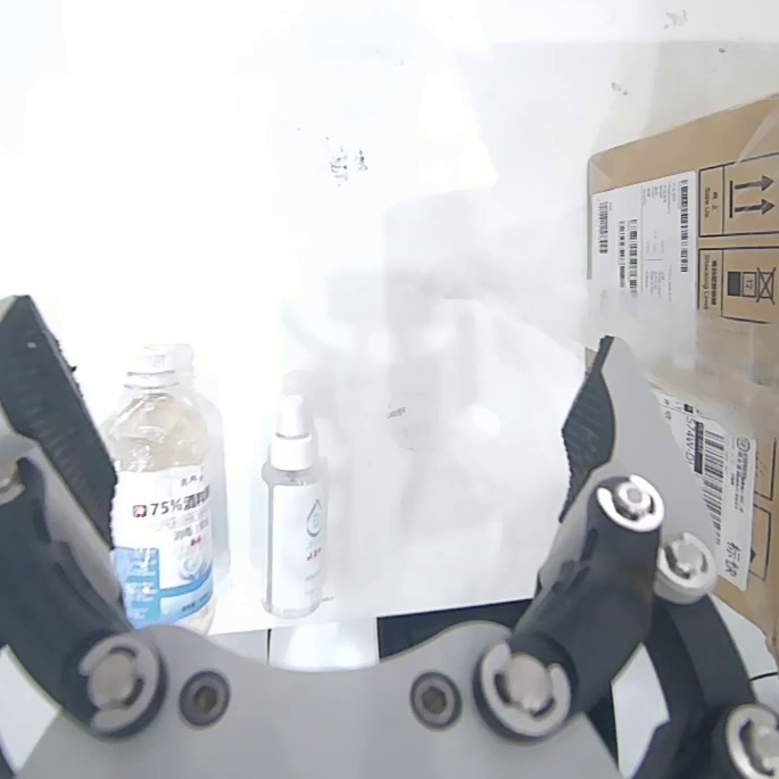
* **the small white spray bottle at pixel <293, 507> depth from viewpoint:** 0.332 metres
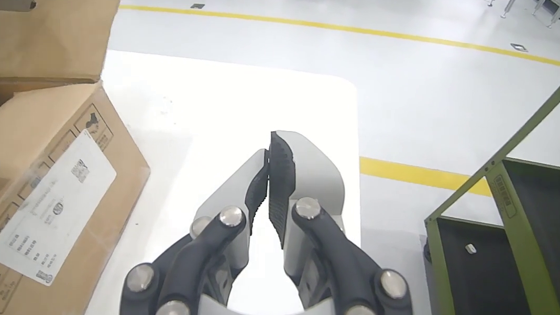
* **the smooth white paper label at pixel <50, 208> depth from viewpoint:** 0.225 metres
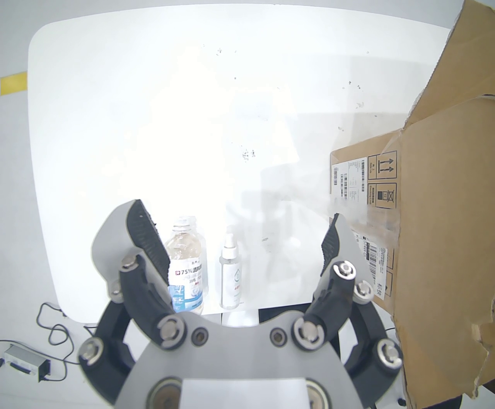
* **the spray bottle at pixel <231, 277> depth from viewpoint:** 0.333 metres
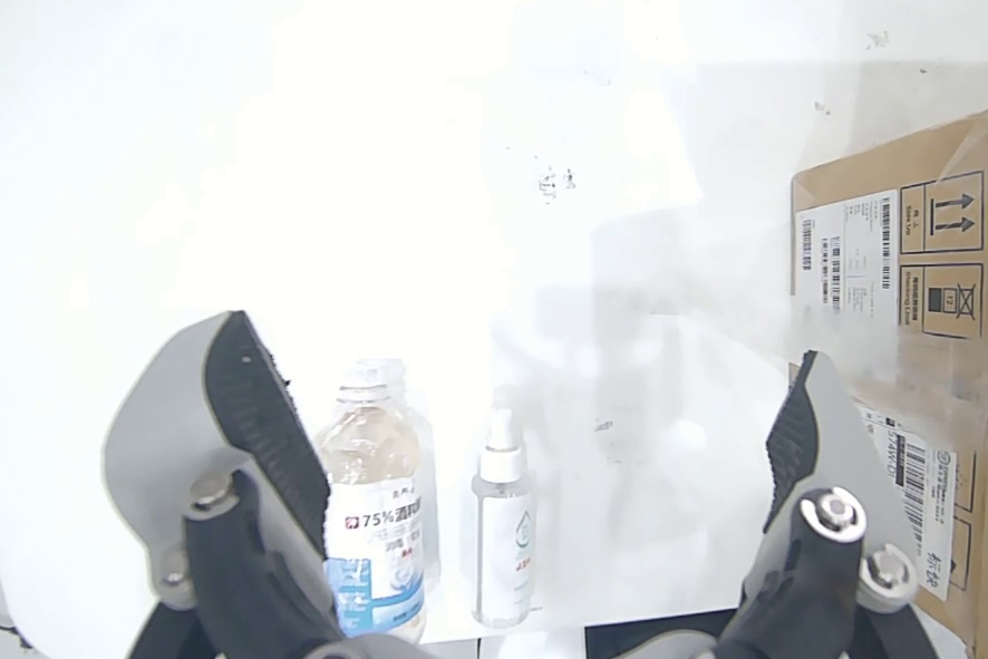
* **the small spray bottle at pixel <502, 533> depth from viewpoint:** 0.333 metres
